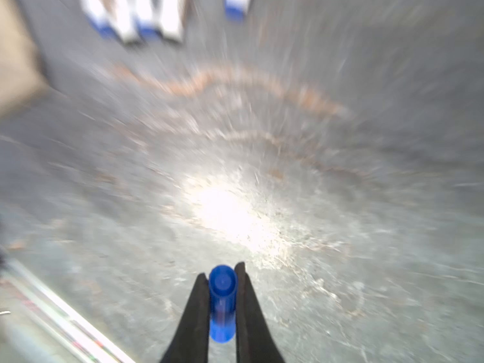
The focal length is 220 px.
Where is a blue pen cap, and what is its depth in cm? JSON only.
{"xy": [222, 297], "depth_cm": 8.0}
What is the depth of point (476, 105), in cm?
11.5
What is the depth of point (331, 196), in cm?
14.5
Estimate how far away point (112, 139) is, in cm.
18.2
